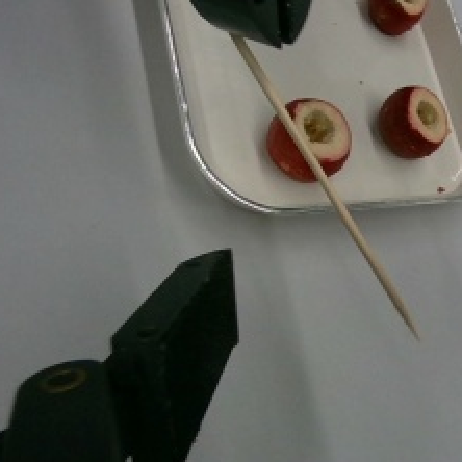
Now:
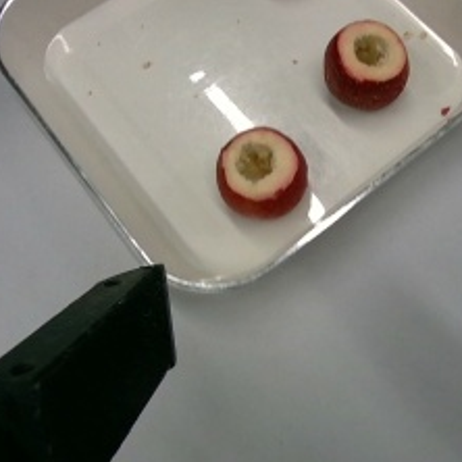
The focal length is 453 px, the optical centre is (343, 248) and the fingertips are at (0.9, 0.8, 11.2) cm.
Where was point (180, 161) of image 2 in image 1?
[240, 85]
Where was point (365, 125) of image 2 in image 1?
[388, 162]
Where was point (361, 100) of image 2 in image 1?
[399, 142]
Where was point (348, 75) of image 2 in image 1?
[407, 119]
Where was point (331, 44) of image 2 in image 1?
[404, 90]
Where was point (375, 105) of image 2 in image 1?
[405, 152]
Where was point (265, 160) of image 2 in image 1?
[318, 132]
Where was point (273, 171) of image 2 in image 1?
[329, 144]
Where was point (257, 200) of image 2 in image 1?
[306, 155]
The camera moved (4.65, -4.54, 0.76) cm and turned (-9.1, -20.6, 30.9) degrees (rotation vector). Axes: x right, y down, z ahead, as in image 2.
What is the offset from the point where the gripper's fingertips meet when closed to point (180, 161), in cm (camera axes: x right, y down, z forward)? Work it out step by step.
Match in image 1: (240, 85)
Lens distortion: small
Without the rotation = (240, 85) rotated by (9.1, 20.6, -30.9) degrees = (307, 48)
Shift in x = 307 − 180 = 127 px
Pixels from centre = 307 − 343 = -36 px
Depth = (focal length × move right − pixels from centre × move ahead) ÷ shift = (453 × 4.65 − (-36) × 0.76) ÷ 127 = (2106.45 − (-27.36)) ÷ 127 = 2133.81 ÷ 127 = 16.8 cm
Right of the camera = (x − centre x) × depth ÷ focal length = (180 − 343) × 16.8 ÷ 453 = -6.0 cm
Down from the camera = (y − centre y) × depth ÷ focal length = (161 − 248) × 16.8 ÷ 453 = -3.2 cm
From the fingertips = (right, down, depth) − fingertips = (-6.0, -3.2, 16.8) − (0.9, 0.8, 11.2) = (-6.9, -4.0, 5.6) cm
If I closed now, would that point be between the fingertips? no
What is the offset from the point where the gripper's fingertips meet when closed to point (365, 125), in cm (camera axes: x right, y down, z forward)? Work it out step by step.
Match in image 1: (388, 162)
Lens distortion: small
Without the rotation = (388, 162) rotated by (9.1, 20.6, -30.9) degrees = (483, 17)
Shift in x = 483 − 365 = 118 px
Pixels from centre = 483 − 343 = 140 px
Depth = (focal length × move right − pixels from centre × move ahead) ÷ shift = (453 × 4.65 − 140 × 0.76) ÷ 118 = (2106.45 − 106.4) ÷ 118 = 2000.05 ÷ 118 = 16.9 cm
Right of the camera = (x − centre x) × depth ÷ focal length = (365 − 343) × 16.9 ÷ 453 = 0.8 cm
Down from the camera = (y − centre y) × depth ÷ focal length = (125 − 248) × 16.9 ÷ 453 = -4.6 cm
From the fingertips = (right, down, depth) − fingertips = (0.8, -4.6, 16.9) − (0.9, 0.8, 11.2) = (-0.1, -5.4, 5.7) cm
If I closed now, would that point be between the fingertips? no
